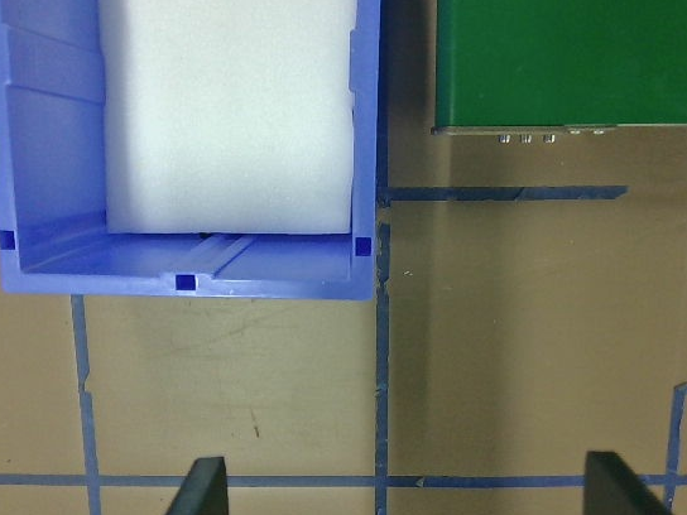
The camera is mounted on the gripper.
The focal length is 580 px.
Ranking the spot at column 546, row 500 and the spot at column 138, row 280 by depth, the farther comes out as the spot at column 546, row 500.
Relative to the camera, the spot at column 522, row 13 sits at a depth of 13.7 inches.
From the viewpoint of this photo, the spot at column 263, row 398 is 18.9 inches away.
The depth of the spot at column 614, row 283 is 17.7 inches.
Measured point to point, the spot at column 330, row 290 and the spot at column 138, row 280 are 4.1 inches apart.
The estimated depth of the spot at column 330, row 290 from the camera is 12.8 inches.
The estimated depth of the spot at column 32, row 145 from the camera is 13.0 inches.
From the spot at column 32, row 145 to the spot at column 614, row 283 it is 16.2 inches.
